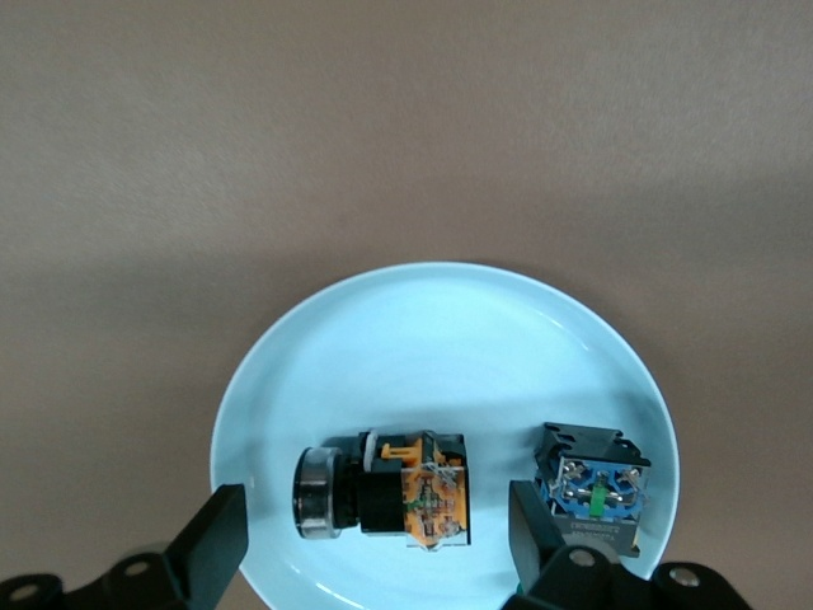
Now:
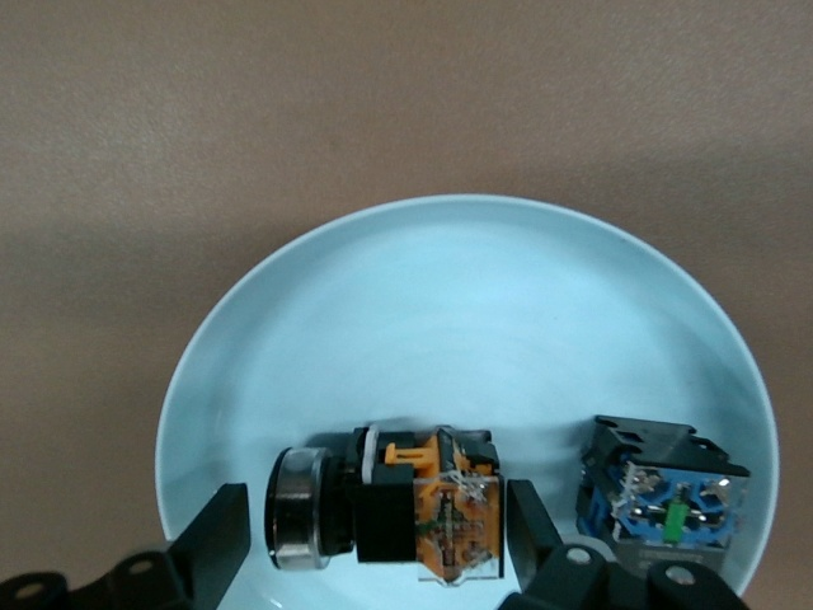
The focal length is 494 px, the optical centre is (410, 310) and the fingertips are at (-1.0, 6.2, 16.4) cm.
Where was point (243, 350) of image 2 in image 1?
[275, 372]
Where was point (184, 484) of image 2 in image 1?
[230, 470]
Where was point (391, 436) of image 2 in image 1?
[387, 438]
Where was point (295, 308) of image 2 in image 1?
[315, 340]
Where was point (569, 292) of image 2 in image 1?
[522, 331]
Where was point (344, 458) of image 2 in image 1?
[351, 454]
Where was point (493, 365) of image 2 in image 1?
[464, 383]
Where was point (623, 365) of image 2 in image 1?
[563, 384]
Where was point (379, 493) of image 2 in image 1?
[376, 479]
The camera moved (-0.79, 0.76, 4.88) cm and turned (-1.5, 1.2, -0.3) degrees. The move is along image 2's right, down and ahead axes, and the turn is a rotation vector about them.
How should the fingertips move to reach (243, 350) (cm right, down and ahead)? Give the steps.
Same point in image 1: (275, 372)
Lens distortion: small
Without the rotation = (275, 372) rotated by (1.5, -1.2, 0.3) degrees = (264, 358)
Parallax in x = 264 - 243 = 21 px
Pixels from centre = 264 - 410 = -146 px
Depth = (focal length × move right - pixels from centre × move ahead) / parallax = (494 × (-0.79) - (-146) × 4.88) / 21 = (-390.26 - (-712.48)) / 21 = 322.22 / 21 = 15.3 cm
Right of the camera = (x - centre x) × depth / focal length = (243 - 410) × 15.3 / 494 = -5.2 cm
Down from the camera = (y - centre y) × depth / focal length = (350 - 310) × 15.3 / 494 = 1.2 cm
From the fingertips = (right, down, depth) - fingertips = (-5.2, 1.2, 15.3) - (-1.0, 6.2, 16.4) = (-4.2, -5.0, -1.1) cm
Would closing now pinch that exact spot? no
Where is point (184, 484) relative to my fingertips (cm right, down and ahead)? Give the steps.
Same point in image 1: (230, 470)
Lens distortion: small
Without the rotation = (230, 470) rotated by (1.5, -1.2, 0.3) degrees = (219, 456)
Parallax in x = 219 - 184 = 35 px
Pixels from centre = 219 - 410 = -191 px
Depth = (focal length × move right - pixels from centre × move ahead) / parallax = (494 × (-0.79) - (-191) × 4.88) / 35 = (-390.26 - (-932.08)) / 35 = 541.82 / 35 = 15.5 cm
Right of the camera = (x - centre x) × depth / focal length = (184 - 410) × 15.5 / 494 = -7.1 cm
Down from the camera = (y - centre y) × depth / focal length = (484 - 310) × 15.5 / 494 = 5.5 cm
From the fingertips = (right, down, depth) - fingertips = (-7.1, 5.5, 15.5) - (-1.0, 6.2, 16.4) = (-6.1, -0.7, -0.9) cm
Would closing now pinch that exact spot? no
